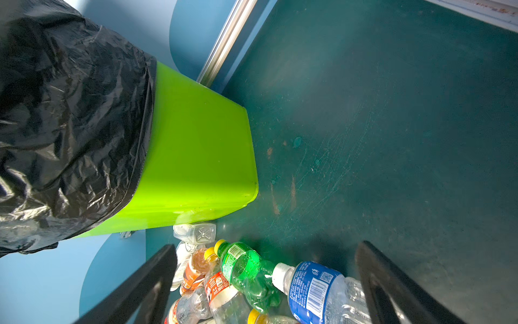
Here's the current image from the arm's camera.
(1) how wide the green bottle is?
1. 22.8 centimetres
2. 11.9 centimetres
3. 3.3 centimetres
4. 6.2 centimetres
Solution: 4
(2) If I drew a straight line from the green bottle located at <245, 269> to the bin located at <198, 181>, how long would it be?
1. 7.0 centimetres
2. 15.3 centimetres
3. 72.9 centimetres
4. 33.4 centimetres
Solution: 2
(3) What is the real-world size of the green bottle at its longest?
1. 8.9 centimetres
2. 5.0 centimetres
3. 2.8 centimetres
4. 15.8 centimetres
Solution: 4
